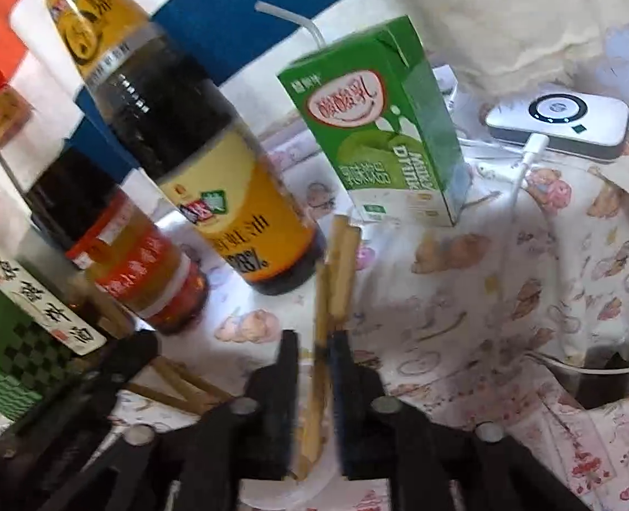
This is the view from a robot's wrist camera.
farther object (the surface at (341, 131) | the surface at (576, 381)): The surface at (576, 381).
the surface at (576, 381) distance from the surface at (342, 46): 33 cm.
distance the surface at (303, 114) to the surface at (341, 131): 2 cm.
spatial distance the surface at (412, 155) to the surface at (345, 429): 12 cm.
depth margin the surface at (342, 46) over the surface at (345, 429): 5 cm.
the surface at (412, 155) distance to camera: 15 cm.
farther item, the surface at (303, 114) vs the surface at (304, 347): The surface at (304, 347).
